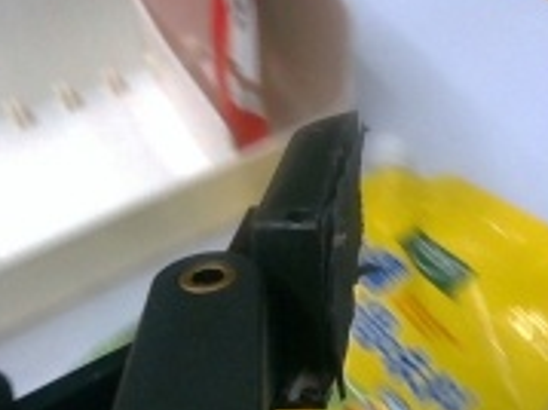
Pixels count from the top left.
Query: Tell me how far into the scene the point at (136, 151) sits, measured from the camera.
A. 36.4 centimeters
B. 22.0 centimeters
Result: A
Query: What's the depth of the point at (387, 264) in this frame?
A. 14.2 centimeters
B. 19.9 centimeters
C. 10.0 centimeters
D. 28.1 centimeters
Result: D
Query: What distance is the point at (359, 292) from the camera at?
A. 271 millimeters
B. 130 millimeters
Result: A
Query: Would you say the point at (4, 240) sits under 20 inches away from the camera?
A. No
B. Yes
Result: B
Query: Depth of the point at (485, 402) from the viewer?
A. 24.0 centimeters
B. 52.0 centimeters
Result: A
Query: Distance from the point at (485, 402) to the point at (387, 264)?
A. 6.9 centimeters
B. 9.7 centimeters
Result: A
